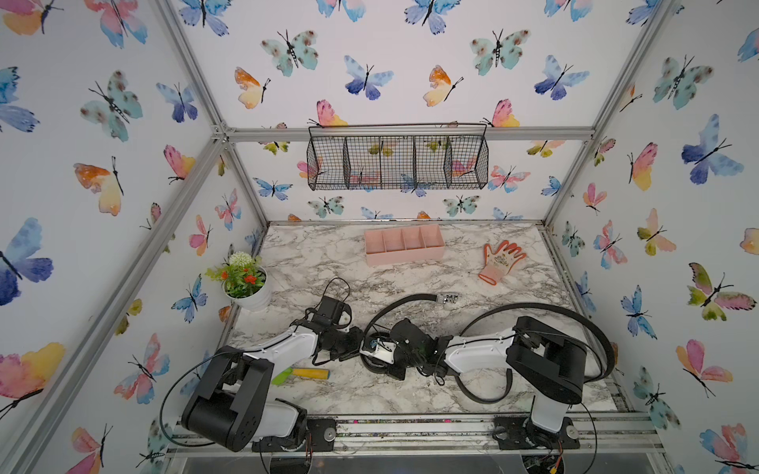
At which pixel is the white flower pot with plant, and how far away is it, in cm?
(243, 276), 87.0 cm
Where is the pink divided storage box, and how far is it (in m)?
(408, 243), 1.165 m
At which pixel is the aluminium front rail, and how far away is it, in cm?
(351, 429), 76.5 cm
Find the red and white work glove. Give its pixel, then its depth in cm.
(497, 264), 108.9 cm
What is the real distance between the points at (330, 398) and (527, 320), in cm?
57.4
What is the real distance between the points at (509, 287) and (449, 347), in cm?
49.4
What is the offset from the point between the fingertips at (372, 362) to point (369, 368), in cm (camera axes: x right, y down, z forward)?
-1.0, 1.4, -1.1
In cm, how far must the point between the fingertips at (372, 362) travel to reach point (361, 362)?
3.8
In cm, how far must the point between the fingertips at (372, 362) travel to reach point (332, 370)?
12.2
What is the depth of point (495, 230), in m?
1.214
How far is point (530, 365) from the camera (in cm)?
47.0
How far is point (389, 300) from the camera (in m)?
1.007
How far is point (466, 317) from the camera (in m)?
0.966
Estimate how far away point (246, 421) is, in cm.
42.6
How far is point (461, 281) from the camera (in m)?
1.060
